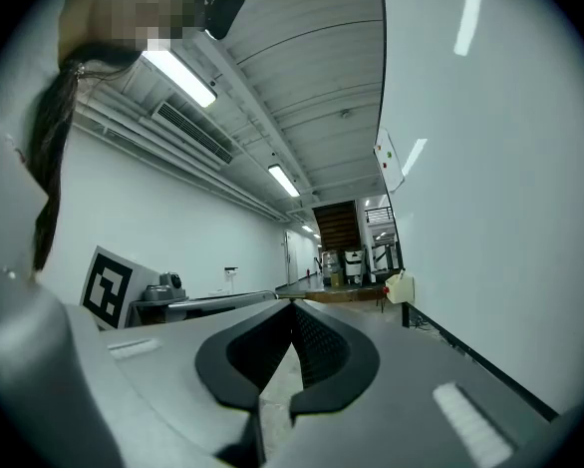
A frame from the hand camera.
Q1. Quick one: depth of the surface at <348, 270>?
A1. That's 4.02 m.

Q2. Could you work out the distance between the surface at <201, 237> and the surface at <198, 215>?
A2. Close to 0.39 m.

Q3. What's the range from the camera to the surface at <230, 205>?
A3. Around 3.00 m.

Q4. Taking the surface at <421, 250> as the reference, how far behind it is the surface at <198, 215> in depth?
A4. It's 1.84 m deeper.

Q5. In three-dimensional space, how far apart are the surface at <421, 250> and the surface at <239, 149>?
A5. My estimate is 2.45 m.

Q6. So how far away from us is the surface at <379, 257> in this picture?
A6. I'd say 3.62 m.

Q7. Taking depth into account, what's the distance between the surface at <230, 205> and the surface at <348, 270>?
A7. roughly 3.47 m

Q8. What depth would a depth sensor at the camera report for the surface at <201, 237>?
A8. It's roughly 2.28 m from the lens.

